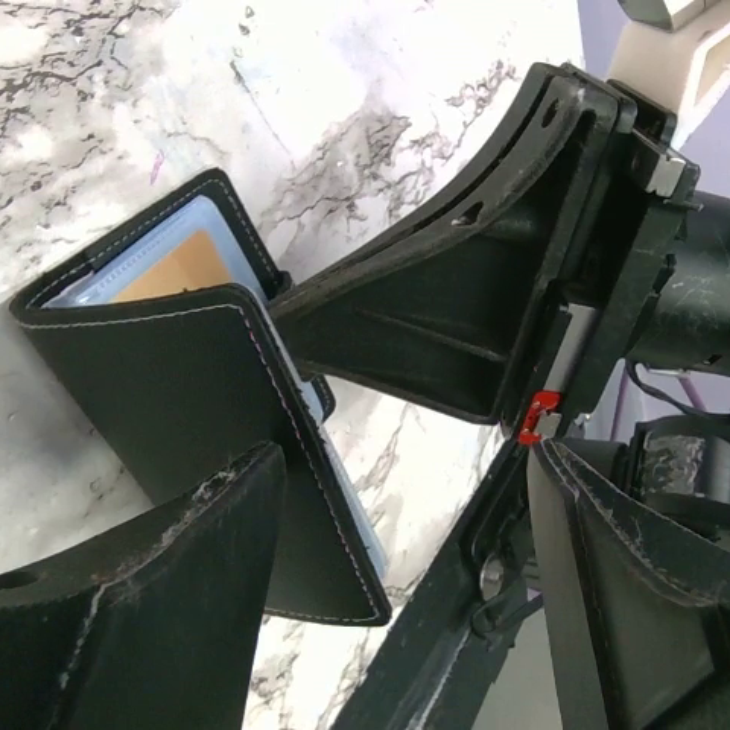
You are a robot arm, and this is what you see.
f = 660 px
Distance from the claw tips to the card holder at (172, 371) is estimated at 2 inches.
